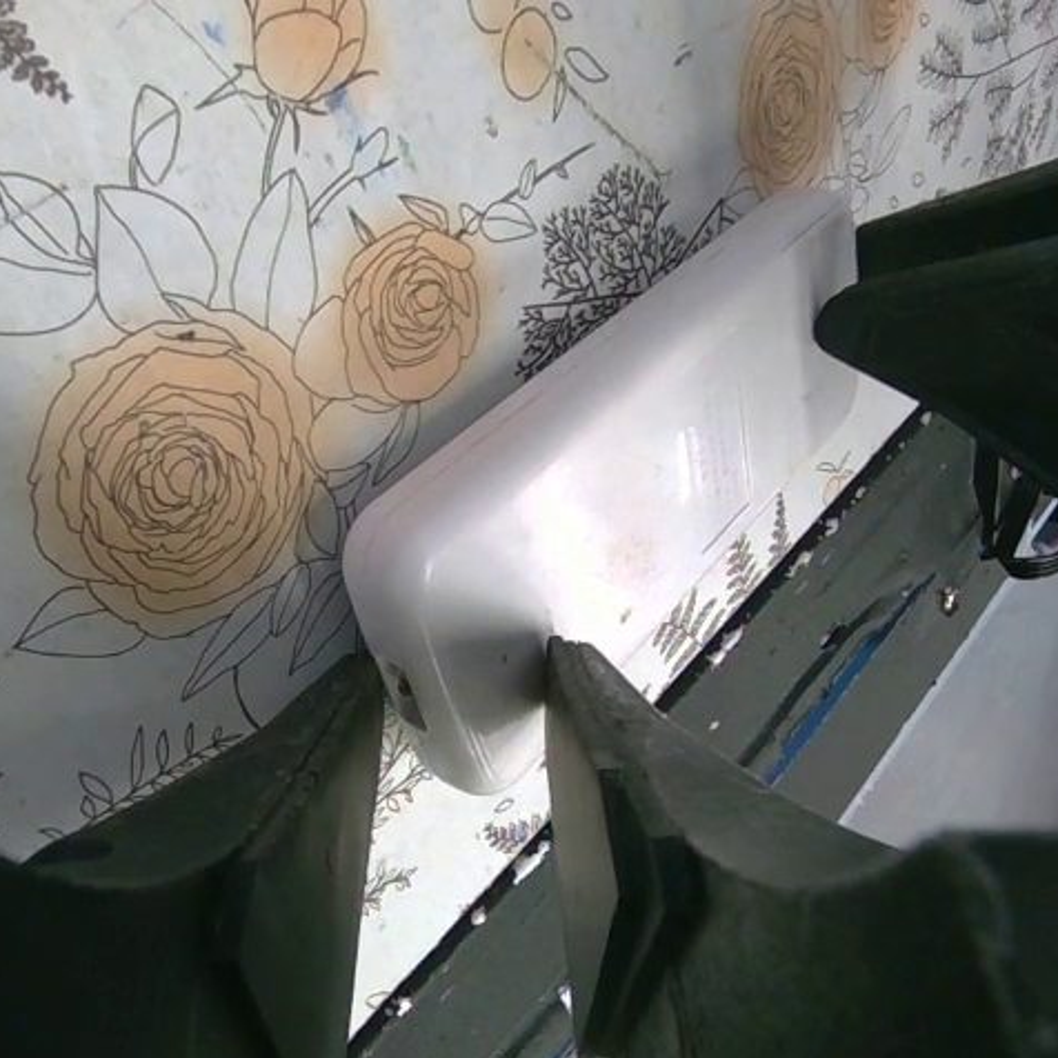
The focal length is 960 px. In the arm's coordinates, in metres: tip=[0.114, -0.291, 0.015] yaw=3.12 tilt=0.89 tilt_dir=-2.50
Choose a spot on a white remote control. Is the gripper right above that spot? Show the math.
White remote control: at (559, 523)
Spot straight below the gripper: (461, 663)
Offset right in the picture ≈ 0.015 m
Offset up in the picture ≈ 0.021 m
Picture right, in the arm's axes = (cos(yaw), sin(yaw)) = (cos(3.12), sin(3.12)) = (-1.000, 0.022)
Picture up, in the arm's axes = (-sin(yaw), cos(yaw)) = (-0.022, -1.000)
Move = offset right × picture right + offset up × picture up = 0.015 × (-1.000, 0.022) + 0.021 × (-0.022, -1.000) = (-0.015, -0.021) m
Target = tip + move = (0.114, -0.291) + (-0.015, -0.021) = (0.099, -0.312) m
Distance to move = √((-0.015)² + (-0.021)²) = 0.026 m
Lined up (within 0.02 m)? 0.026 ≥ 0.02, so no
